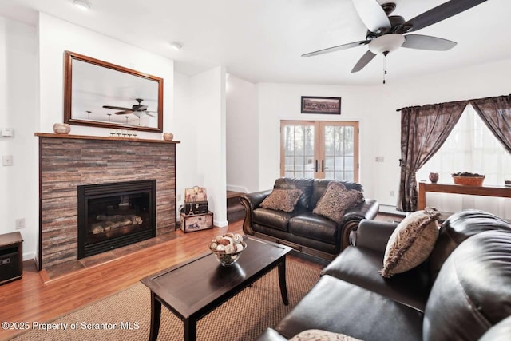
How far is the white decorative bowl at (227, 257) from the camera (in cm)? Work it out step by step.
Endpoints: (215, 255), (246, 245)
Physical size: about 23.2 cm
Size in the image = sqrt((246 - 215)^2 + (255 - 245)^2) = 33 px
Focal length: about 220 px
Distance from the camera = focal length * physical size / size in the image = 220 * 23.2 / 33 = 154.7 cm
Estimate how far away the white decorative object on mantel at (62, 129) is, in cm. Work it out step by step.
Endpoints: (52, 128), (70, 128)
Physical size: about 20.1 cm
Size in the image = 70 - 52 = 18 px
Distance from the camera = focal length * physical size / size in the image = 220 * 20.1 / 18 = 245.7 cm
